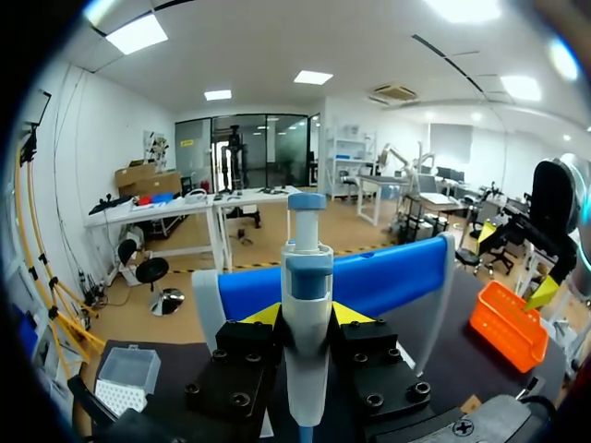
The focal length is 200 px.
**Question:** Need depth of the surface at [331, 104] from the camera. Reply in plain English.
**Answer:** That's 3.96 meters.

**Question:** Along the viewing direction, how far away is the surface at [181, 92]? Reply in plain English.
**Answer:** Looks like 2.65 meters.

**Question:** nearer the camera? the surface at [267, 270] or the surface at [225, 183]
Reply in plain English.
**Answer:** I'd say the surface at [267, 270].

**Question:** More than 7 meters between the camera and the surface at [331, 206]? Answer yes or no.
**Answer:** no

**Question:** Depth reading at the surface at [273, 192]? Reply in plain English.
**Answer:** Its depth is about 1.81 meters.

